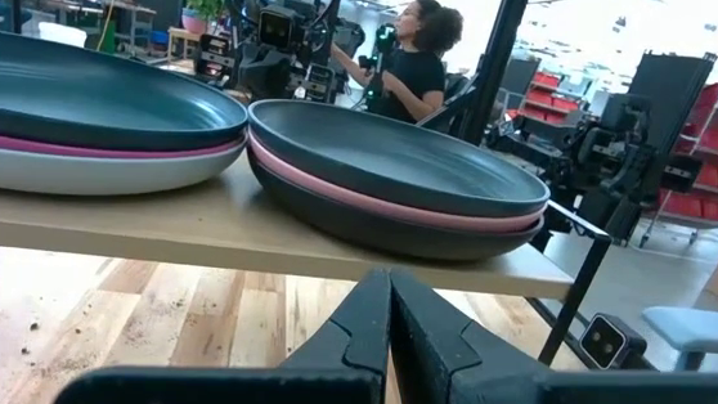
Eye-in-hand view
<question>Does the spot at pixel (62, 321) lie beyond 23 centimeters of the camera?</question>
<answer>Yes.</answer>
<question>Give me the range from the camera to the spot at pixel (143, 279). A rough figure will do.</question>
<answer>Roughly 41 centimeters.</answer>
<question>Figure out whether the spot at pixel (36, 337) or the spot at pixel (417, 372) is nearer the camera.</question>
<answer>The spot at pixel (417, 372).</answer>
<question>Any idea how far the spot at pixel (417, 372) is from the spot at pixel (143, 279)? A rough figure will do.</question>
<answer>Roughly 40 centimeters.</answer>
<question>Tell me which of the spot at pixel (43, 203) and the spot at pixel (75, 375) sits nearer to the lens.</question>
<answer>The spot at pixel (43, 203).</answer>
<question>Distance of the spot at pixel (349, 309) from the lens? A rough figure will do.</question>
<answer>Roughly 8 centimeters.</answer>
<question>I need the actual distance from the spot at pixel (43, 203) to the spot at pixel (349, 309), not the on-screen one. A rough figure will do.</question>
<answer>Roughly 18 centimeters.</answer>
